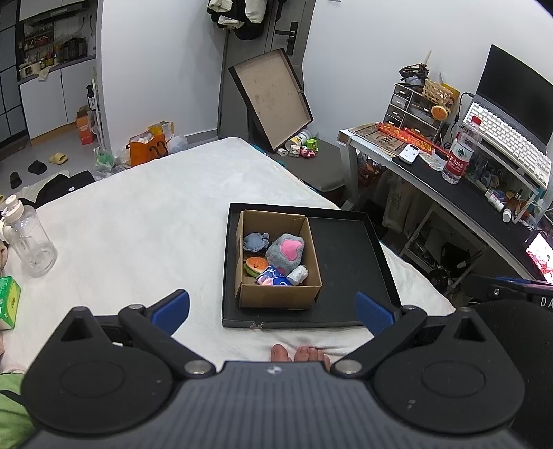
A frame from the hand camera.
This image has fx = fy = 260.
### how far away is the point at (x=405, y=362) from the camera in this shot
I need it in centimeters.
Around 5.6 centimeters.

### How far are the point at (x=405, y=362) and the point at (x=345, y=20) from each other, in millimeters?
That's roughly 1366 millimeters.

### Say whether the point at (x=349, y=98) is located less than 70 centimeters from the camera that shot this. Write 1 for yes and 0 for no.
0

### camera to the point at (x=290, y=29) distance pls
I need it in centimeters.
Maybe 113.4 centimeters.

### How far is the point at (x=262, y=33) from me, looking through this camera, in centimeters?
Roughly 127.5 centimeters.

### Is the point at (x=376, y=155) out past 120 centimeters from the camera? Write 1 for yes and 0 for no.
0

